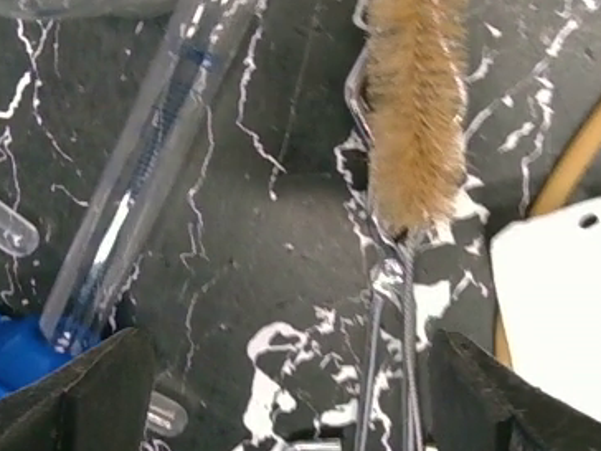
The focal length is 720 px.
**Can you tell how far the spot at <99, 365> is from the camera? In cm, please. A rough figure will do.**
12 centimetres

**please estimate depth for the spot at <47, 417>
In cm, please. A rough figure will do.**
10 centimetres

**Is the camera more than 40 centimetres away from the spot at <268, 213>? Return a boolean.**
false

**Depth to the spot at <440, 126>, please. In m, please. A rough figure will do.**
0.19 metres

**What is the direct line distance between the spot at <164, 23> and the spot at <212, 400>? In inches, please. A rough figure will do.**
5 inches

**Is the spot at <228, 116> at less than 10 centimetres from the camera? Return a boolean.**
false

